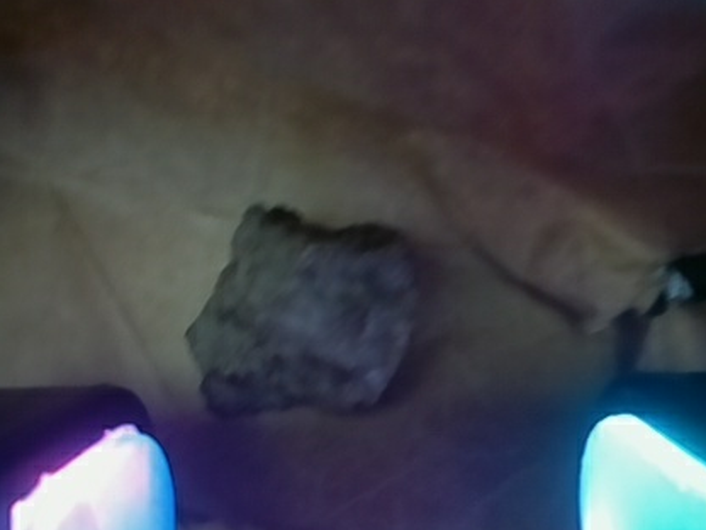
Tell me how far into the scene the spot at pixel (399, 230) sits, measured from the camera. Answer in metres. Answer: 0.105 m.
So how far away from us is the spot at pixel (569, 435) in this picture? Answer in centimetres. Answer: 9.4 cm.
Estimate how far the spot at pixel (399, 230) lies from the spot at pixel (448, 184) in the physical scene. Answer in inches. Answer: 0.5 in.
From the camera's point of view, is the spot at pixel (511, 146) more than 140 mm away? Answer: No.
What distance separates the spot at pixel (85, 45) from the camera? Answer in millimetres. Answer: 93 mm.
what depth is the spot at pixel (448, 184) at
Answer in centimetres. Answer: 10.3 cm.
